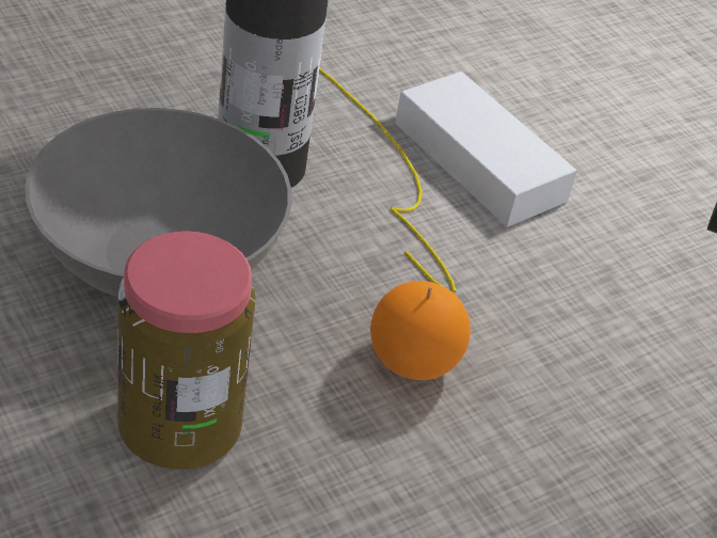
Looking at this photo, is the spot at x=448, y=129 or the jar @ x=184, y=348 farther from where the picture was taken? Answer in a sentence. The spot at x=448, y=129 is further away.
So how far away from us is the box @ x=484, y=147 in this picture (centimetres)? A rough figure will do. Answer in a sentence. That's 109 centimetres.
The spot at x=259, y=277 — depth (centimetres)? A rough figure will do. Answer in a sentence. It's about 100 centimetres away.
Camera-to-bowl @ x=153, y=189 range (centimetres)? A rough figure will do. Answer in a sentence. The depth is 103 centimetres.
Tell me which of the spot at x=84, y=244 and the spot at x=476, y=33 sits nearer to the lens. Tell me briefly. the spot at x=84, y=244
